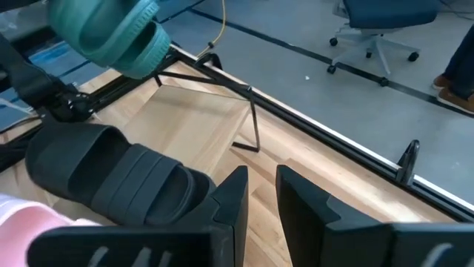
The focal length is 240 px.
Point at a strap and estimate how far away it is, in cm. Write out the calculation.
Location: (137, 150)
Opposite edges: (96, 211), (138, 145)
Apparent span = √((138 − 96)² + (211 − 145)²) = 78 px
True span ≈ 8.9 cm
Depth = focal length × true span ÷ apparent span = 240 × 8.9 ÷ 78 = 27.4 cm
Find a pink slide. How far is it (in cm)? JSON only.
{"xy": [28, 218], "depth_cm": 24.8}
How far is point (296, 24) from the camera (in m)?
2.591
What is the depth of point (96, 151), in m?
0.285
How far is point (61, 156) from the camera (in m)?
0.275
